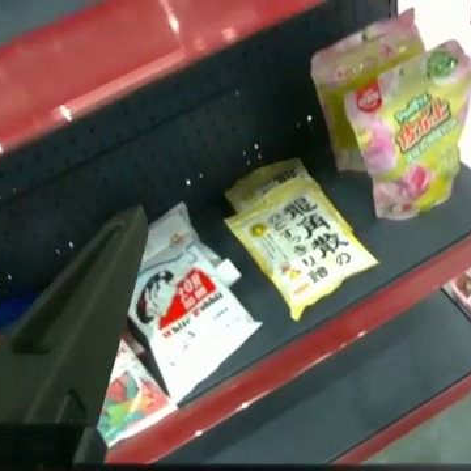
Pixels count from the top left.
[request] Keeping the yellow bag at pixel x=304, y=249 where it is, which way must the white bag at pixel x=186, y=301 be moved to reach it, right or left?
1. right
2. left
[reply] 1
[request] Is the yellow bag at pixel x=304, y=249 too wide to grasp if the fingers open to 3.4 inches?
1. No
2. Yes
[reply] 2
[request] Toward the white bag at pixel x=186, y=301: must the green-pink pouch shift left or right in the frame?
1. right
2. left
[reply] 2
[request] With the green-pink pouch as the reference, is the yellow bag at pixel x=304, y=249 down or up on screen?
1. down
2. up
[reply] 1
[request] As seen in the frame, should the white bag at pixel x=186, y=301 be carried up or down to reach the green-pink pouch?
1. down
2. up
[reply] 2
